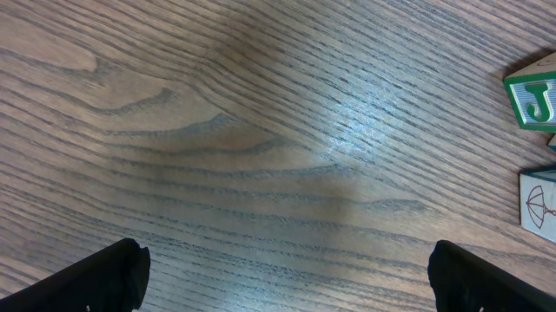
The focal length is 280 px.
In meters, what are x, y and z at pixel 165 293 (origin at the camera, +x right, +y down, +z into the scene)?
(-0.065, 0.079, 0.161)

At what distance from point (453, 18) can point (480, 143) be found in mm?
65

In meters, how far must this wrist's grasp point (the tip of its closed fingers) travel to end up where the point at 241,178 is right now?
0.062

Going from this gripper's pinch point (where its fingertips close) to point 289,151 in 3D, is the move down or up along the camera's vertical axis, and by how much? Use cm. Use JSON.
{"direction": "up", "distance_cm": 3.7}

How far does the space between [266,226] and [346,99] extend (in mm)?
80

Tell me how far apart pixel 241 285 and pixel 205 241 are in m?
0.033

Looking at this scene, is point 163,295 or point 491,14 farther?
point 163,295

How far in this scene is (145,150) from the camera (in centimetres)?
14.8

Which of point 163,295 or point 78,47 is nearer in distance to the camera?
point 78,47

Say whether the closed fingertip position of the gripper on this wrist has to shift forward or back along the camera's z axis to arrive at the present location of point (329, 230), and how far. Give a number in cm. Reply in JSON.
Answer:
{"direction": "forward", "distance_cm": 6.0}

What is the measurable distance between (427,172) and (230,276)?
0.403 feet

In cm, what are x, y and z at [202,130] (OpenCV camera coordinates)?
(-4.0, -1.4, 14.7)

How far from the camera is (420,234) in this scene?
0.509 ft

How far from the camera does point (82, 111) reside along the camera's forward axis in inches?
5.73

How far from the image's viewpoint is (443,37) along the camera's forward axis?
14.0cm

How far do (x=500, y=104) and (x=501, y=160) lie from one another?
3.0 cm

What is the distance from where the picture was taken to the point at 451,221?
0.154 m

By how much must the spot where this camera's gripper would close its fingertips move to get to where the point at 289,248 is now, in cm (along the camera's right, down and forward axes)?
(0.7, 1.7, 6.1)

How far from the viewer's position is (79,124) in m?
0.146

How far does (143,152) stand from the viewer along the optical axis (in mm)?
149

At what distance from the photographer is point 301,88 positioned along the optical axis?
14.4 cm

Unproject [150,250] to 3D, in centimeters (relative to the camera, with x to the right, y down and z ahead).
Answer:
(-7.2, 5.3, 15.7)

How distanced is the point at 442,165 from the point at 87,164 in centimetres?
19.0

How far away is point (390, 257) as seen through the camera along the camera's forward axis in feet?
0.516
